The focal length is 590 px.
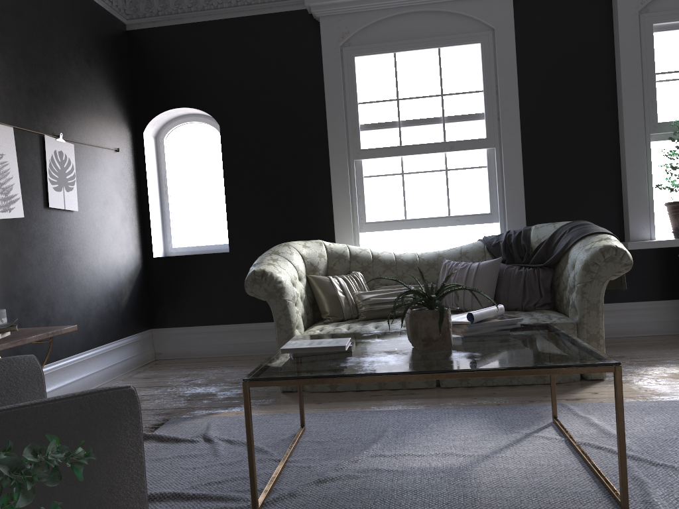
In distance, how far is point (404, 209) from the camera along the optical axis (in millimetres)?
5840

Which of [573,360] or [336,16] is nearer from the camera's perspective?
[573,360]

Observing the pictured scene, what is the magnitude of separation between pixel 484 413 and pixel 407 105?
3.32 meters

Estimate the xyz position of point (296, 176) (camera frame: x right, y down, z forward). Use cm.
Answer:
(-44, -91, 599)

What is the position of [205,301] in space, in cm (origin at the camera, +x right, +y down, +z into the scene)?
(-141, 37, 616)

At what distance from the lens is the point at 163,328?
20.4 ft

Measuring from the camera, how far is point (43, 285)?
4.47m

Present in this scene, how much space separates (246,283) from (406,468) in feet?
6.88

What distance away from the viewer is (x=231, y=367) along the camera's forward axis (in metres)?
5.52

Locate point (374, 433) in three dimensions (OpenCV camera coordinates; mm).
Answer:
(195, 938, 3289)

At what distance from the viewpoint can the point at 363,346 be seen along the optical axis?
290 cm

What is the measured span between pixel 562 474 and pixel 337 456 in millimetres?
1067

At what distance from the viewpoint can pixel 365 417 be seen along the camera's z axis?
11.9 ft

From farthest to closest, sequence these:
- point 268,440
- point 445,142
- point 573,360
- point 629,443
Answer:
point 445,142 > point 268,440 > point 629,443 > point 573,360

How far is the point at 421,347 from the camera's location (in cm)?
260

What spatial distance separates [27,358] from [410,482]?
5.37ft

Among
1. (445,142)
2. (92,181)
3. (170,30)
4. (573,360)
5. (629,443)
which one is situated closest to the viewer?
(573,360)

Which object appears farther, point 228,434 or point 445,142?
point 445,142

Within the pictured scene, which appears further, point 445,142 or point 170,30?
point 170,30

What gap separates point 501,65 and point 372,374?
14.0ft

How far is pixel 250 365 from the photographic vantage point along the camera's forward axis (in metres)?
5.54

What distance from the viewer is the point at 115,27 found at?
232 inches

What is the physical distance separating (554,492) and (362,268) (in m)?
3.05
